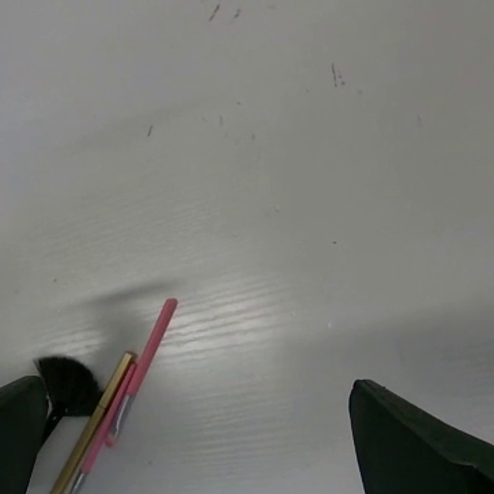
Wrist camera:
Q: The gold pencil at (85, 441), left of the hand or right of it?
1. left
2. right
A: 1
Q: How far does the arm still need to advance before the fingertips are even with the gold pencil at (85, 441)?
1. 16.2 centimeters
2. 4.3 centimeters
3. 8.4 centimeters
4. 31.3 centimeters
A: 3
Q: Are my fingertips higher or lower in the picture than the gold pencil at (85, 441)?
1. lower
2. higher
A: 2
